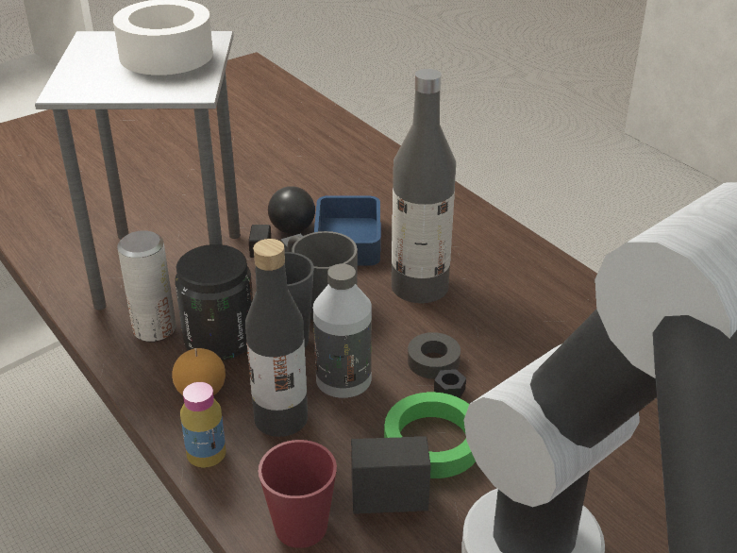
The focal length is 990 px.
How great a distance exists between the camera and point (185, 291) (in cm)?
112.7

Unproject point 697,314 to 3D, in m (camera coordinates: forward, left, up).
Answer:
(0.600, -0.201, -0.023)

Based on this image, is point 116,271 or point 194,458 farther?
point 116,271

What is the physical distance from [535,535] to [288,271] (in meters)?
0.459

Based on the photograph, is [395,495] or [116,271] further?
[116,271]

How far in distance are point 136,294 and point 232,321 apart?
0.120 meters

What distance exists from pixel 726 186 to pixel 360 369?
1.755 ft

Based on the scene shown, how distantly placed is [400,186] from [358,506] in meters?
0.394

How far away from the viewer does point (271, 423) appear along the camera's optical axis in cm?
106.8

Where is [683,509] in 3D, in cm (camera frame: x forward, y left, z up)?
(55.7, -17.8, -13.2)

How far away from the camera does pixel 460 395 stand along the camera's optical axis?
3.686 ft

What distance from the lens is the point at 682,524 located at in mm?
554

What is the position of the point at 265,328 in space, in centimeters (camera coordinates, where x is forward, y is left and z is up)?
(99.4, 10.4, -5.3)

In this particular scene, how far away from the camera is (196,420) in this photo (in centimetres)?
100.5

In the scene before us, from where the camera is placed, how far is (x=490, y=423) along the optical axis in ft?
2.671

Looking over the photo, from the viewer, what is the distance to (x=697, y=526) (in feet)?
1.789

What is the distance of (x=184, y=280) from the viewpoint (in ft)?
3.671

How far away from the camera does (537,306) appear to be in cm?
126.5

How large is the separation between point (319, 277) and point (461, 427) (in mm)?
257

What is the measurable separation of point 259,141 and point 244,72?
0.270 m
